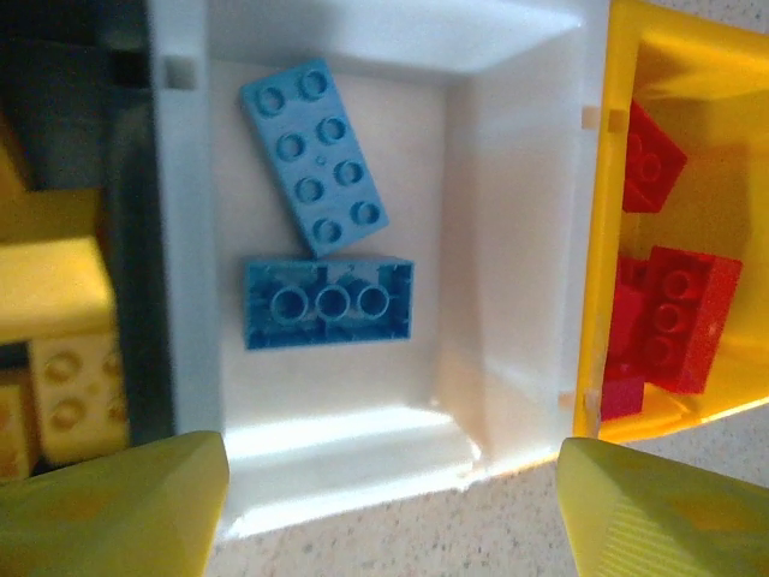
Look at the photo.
For the fingertips to be even with the yellow bin at pixel (721, 72), the arm must advance thirteen centimetres.
For the fingertips to be even with the white bin at pixel (517, 180), the arm must advance ten centimetres.
Aligning the claw with the white bin at pixel (517, 180) in the gripper's own frame takes four centimetres right and three centimetres up.
For a straight-on approach to the yellow bin at pixel (721, 72), shift the end effector twelve centimetres right and seven centimetres up.
